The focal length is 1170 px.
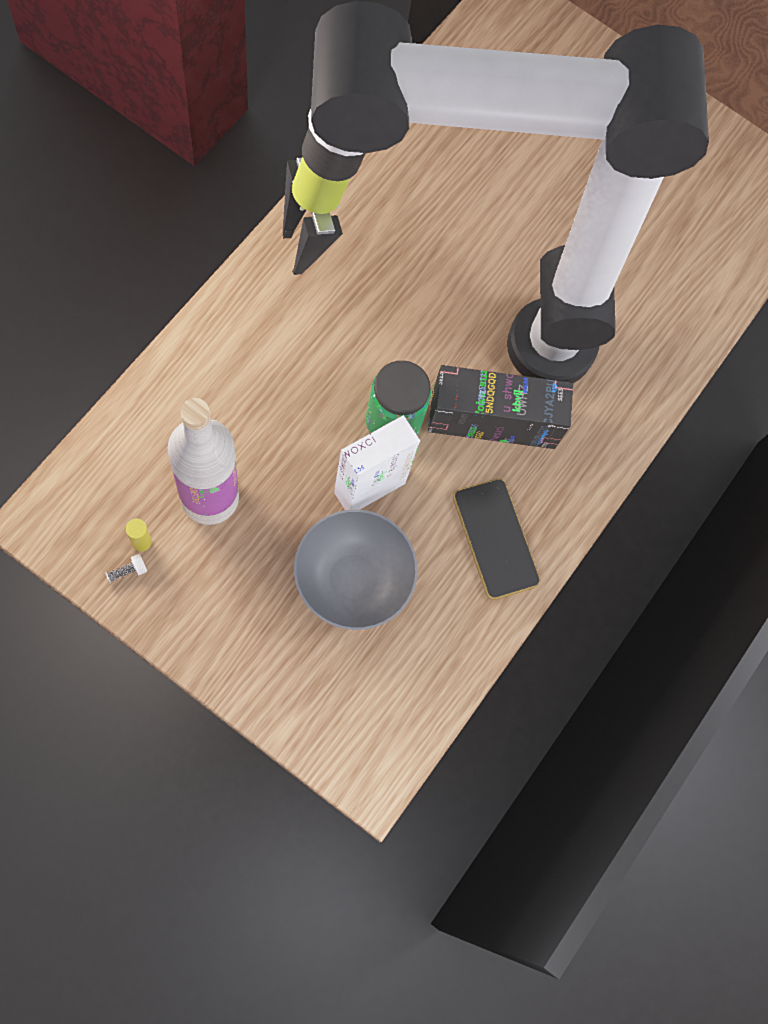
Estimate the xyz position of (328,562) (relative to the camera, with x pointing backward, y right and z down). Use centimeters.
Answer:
(-150.5, -7.1, 6.5)

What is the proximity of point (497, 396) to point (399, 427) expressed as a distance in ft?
0.569

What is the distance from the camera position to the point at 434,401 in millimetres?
1534

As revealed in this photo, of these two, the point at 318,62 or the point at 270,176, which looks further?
the point at 270,176

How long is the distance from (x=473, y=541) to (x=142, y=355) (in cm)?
50.7

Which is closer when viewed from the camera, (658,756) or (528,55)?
(528,55)

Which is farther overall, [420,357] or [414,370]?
[420,357]

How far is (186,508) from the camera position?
1477 mm

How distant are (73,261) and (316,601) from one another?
1318 mm

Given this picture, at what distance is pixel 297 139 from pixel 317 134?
5.093 feet

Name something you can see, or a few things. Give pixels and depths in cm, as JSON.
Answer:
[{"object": "box", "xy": [500, 407], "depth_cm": 149.7}, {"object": "bolt", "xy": [127, 569], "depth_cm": 146.5}]

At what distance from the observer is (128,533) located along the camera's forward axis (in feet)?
4.699

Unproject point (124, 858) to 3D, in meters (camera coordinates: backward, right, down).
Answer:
(-2.143, -0.475, 0.634)

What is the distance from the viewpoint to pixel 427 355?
1607 millimetres

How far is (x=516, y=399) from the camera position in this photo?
1502 mm

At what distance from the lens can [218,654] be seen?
4.803 ft

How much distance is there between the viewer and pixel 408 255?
164.8 centimetres

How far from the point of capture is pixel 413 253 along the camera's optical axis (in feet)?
5.413
